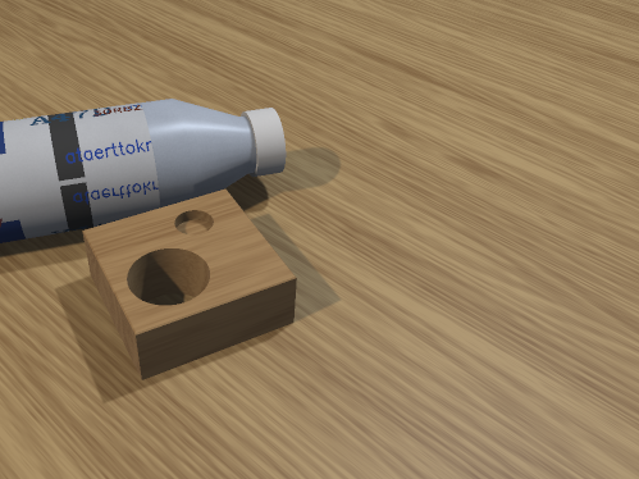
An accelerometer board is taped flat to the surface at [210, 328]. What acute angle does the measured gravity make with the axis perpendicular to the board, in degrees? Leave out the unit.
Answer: 90
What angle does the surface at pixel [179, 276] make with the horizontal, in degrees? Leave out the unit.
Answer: 90
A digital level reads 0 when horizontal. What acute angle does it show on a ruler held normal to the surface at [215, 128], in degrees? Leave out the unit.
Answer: 55
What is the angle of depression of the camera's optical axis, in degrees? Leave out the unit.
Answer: 40
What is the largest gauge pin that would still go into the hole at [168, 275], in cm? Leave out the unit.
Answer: 3.0
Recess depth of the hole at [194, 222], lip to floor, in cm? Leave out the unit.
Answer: 0.5
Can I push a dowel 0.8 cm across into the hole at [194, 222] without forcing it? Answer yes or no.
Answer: Yes
